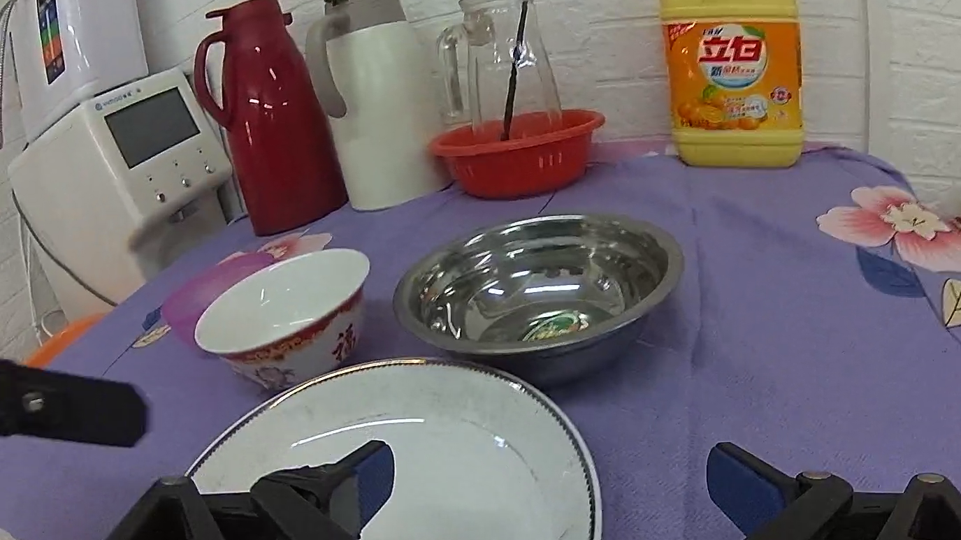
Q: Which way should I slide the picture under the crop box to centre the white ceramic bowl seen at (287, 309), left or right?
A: Right
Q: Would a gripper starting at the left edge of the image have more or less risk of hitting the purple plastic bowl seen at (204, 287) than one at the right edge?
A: More
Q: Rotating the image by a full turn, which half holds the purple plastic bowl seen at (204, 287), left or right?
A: Left
